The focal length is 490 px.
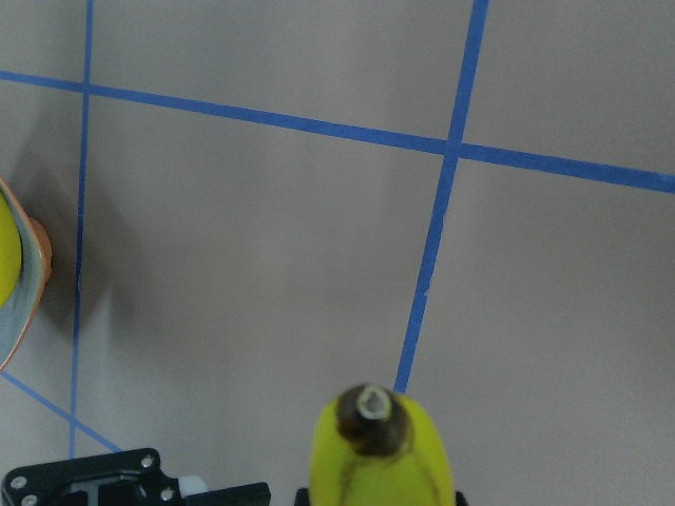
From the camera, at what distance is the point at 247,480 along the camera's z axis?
469 millimetres

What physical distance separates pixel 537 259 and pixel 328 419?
0.736 feet

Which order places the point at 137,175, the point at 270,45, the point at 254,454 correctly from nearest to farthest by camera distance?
the point at 270,45 → the point at 254,454 → the point at 137,175

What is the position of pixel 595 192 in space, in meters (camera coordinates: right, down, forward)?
(0.155, -0.036, 0.293)

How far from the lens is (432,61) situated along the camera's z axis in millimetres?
331

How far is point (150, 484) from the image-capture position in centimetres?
22.8

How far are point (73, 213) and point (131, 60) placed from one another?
19.1 centimetres

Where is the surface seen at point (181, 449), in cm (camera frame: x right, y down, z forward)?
(-16.4, 20.9, 51.2)

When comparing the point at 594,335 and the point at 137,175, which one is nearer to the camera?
the point at 594,335

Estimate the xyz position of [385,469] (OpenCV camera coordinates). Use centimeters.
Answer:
(1.3, 5.8, 12.8)

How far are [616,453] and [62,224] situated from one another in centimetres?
58.1

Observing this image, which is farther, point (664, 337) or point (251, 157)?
point (251, 157)

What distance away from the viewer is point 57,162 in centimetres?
55.4

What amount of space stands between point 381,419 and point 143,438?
1.632ft

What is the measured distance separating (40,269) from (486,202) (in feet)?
1.462

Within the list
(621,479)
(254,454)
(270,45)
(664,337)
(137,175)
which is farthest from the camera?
(137,175)

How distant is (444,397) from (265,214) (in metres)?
0.207

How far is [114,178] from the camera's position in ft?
1.667

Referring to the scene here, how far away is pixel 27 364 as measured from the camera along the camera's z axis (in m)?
0.644

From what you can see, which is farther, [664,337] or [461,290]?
[461,290]

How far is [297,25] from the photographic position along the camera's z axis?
0.378 meters

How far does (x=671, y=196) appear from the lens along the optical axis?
0.275 m

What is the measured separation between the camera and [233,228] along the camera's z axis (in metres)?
0.437
